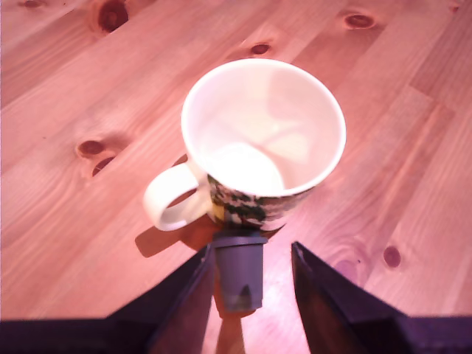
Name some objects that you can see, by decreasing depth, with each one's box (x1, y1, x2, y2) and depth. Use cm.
1. white mug: [144, 58, 346, 232]; 23.3 cm
2. dark gray plastic cup: [212, 229, 268, 312]; 18.2 cm

